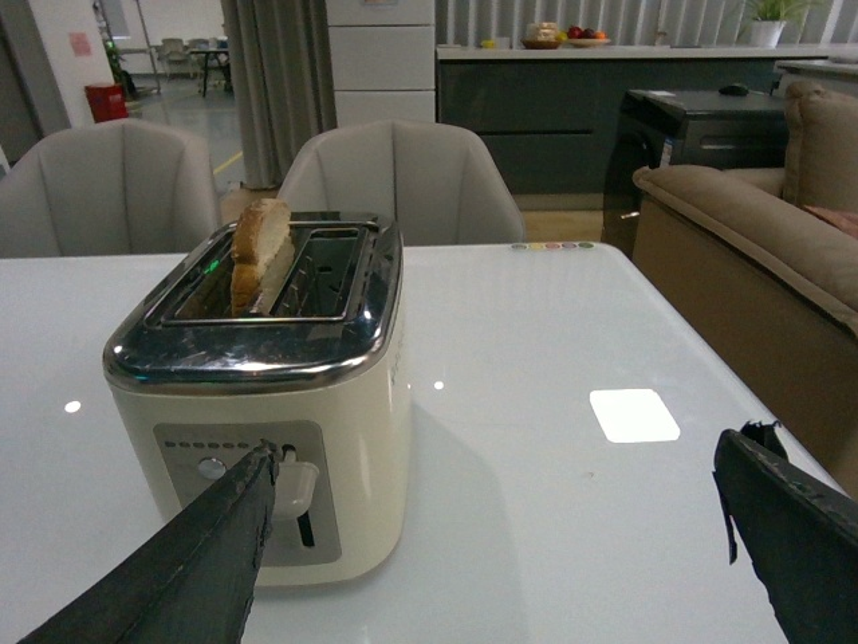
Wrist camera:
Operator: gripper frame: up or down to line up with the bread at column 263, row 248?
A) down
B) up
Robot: A)
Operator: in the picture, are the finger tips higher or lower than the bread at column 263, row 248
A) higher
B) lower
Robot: B)
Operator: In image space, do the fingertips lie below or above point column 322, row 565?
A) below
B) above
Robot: B)
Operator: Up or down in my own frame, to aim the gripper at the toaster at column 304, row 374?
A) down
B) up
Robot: A)
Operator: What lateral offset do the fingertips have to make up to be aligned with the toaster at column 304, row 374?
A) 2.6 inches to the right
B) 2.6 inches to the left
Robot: B)
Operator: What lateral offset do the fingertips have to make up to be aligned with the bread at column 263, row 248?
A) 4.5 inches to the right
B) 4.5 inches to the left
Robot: B)
